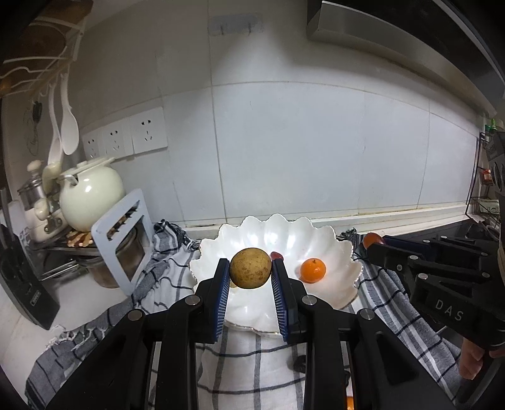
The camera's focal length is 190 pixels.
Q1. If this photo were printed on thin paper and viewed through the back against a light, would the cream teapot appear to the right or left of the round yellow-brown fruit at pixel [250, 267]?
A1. right

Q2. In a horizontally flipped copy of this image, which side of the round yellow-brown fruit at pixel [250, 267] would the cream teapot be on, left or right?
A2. right

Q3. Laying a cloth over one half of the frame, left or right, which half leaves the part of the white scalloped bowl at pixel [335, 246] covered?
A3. right

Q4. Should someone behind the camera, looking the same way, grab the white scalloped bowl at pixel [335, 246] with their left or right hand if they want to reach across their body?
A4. left

